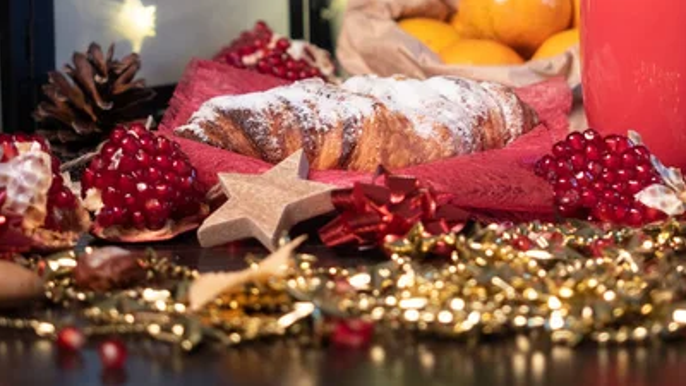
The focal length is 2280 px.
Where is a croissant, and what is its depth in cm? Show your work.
Position in the image: (366, 120)
Endpoints: (177, 131), (534, 117)
Apparent size = sqrt((534 - 177)^2 + (131 - 117)^2) = 357 px
Actual size ≈ 16.8 cm
Distance from the camera = focal length * actual size / apparent size = 2280 * 16.8 / 357 = 107.3 cm
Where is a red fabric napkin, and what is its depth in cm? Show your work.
Position in the image: (451, 177)
Endpoints: (167, 115), (547, 184)
Apparent size = sqrt((547 - 167)^2 + (184 - 115)^2) = 386 px
Actual size ≈ 17.7 cm
Distance from the camera = focal length * actual size / apparent size = 2280 * 17.7 / 386 = 104.5 cm
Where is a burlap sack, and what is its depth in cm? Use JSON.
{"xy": [441, 2], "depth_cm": 134.5}
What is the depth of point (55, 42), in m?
1.238
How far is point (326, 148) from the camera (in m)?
1.062
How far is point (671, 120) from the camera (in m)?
1.030
